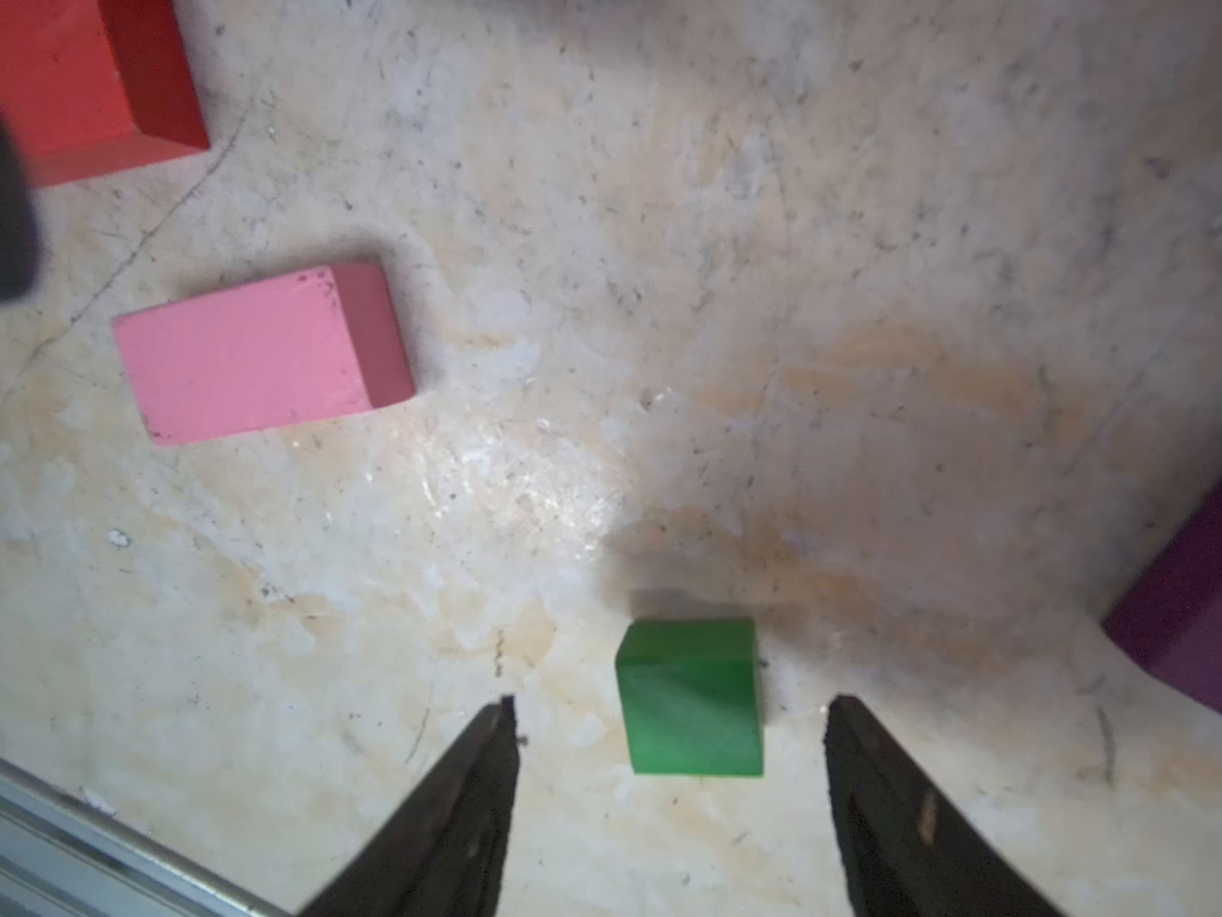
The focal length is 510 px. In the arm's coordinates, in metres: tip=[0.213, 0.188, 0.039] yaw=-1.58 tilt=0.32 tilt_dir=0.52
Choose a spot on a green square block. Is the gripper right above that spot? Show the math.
Green square block: pixel (683, 663)
Going straight down, the gripper lands at: (680, 678)
Error right in the picture ≈ 0.000 m
Error up in the picture ≈ 0.003 m
Picture right, in the arm's axes = (cos(yaw), sin(yaw)) = (cos(-1.58), sin(-1.58)) = (-0.009, -1.000)
Picture up, in the arm's axes = (-sin(yaw), cos(yaw)) = (1.000, -0.009)
Move = error right × picture right + error up × picture up = 0.000 × (-0.009, -1.000) + 0.003 × (1.000, -0.009) = (0.003, 0.000) m
Goal = tip + move = (0.213, 0.188) + (0.003, 0.000) = (0.216, 0.188) m
Distance to move = √(0.003² + 0.000²) = 0.003 m
Lined up (within 0.02 m)? 0.003 < 0.02, so yes
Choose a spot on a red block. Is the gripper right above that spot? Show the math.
Red block: pixel (76, 68)
Going straight down, the gripper lands at: (680, 678)
Error right in the picture ≈ -0.123 m
Error up in the picture ≈ 0.119 m
Picture right, in the arm's axes = (cos(yaw), sin(yaw)) = (cos(-1.58), sin(-1.58)) = (-0.009, -1.000)
Picture up, in the arm's axes = (-sin(yaw), cos(yaw)) = (1.000, -0.009)
Move = error right × picture right + error up × picture up = -0.123 × (-0.009, -1.000) + 0.119 × (1.000, -0.009) = (0.120, 0.122) m
Goal = tip + move = (0.213, 0.188) + (0.120, 0.122) = (0.333, 0.310) m
Distance to move = √(0.120² + 0.122²) = 0.171 m
Lined up (within 0.02 m)? 0.171 ≥ 0.02, so no
